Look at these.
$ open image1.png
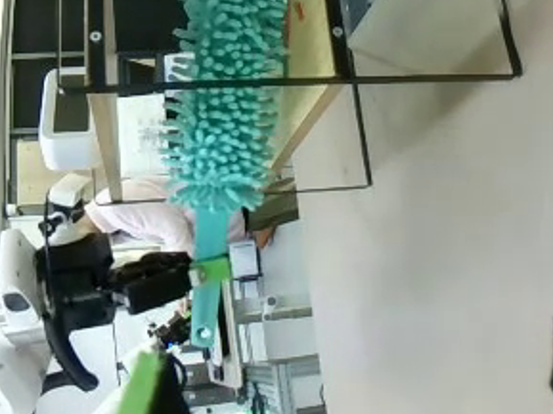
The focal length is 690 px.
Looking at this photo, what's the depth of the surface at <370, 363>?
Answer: Roughly 984 mm
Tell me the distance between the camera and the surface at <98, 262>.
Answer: Roughly 650 mm
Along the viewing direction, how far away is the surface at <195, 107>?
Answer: Roughly 623 mm
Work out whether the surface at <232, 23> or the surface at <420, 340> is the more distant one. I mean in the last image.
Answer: The surface at <420, 340>
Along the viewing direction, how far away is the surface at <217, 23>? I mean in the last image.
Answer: Roughly 612 mm
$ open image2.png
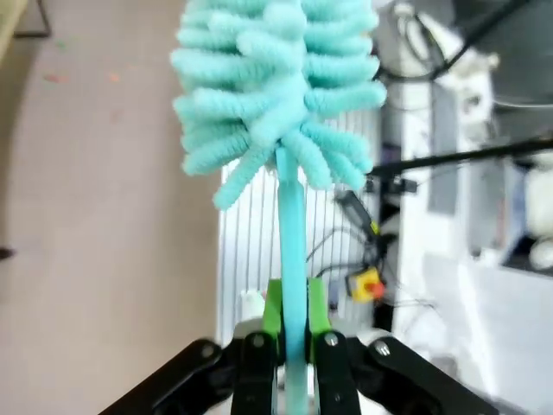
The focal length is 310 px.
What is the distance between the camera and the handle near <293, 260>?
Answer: Roughly 113 mm
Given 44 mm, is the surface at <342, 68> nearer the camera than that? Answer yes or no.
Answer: No
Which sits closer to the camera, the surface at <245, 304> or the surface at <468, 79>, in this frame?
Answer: The surface at <245, 304>
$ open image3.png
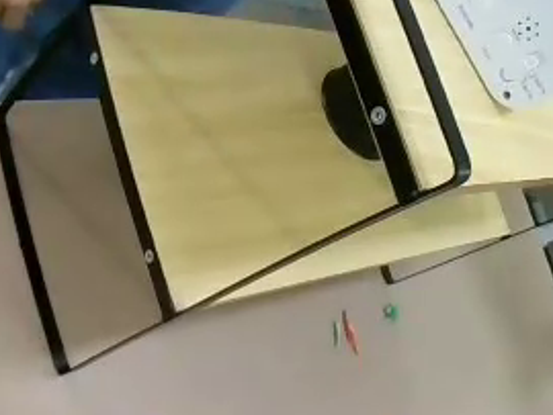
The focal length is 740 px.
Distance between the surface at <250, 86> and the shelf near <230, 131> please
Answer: Roughly 48 mm
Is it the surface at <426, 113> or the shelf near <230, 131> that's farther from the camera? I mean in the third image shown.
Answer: The shelf near <230, 131>
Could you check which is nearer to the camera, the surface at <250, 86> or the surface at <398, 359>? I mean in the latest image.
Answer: The surface at <250, 86>
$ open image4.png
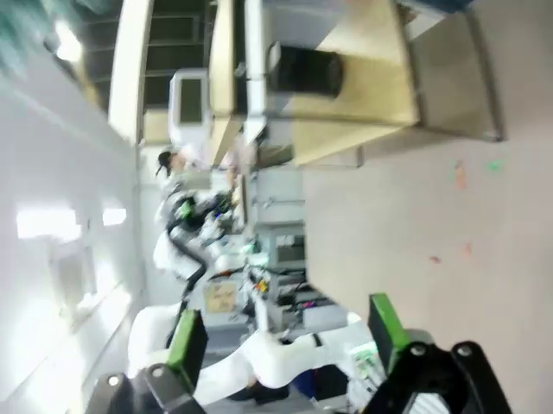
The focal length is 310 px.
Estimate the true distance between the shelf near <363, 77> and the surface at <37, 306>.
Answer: Roughly 2606 mm
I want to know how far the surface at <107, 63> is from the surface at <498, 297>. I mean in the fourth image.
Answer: Roughly 5936 mm
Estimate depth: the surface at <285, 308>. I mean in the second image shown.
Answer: Roughly 117 mm
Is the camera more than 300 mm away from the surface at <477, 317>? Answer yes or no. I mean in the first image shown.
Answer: Yes
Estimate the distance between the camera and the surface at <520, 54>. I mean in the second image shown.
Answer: Roughly 1540 mm
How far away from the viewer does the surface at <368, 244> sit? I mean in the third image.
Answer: Roughly 544 mm
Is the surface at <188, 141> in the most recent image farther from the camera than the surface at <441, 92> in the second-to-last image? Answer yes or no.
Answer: Yes
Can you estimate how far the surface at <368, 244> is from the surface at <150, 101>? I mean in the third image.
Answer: Roughly 193 mm
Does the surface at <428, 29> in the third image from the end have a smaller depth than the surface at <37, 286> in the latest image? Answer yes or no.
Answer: Yes
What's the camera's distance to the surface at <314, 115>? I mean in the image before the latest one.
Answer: Roughly 560 mm
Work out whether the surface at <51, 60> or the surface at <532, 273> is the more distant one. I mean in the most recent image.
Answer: The surface at <51, 60>
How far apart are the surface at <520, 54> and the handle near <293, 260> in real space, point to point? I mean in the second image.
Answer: Roughly 2522 mm
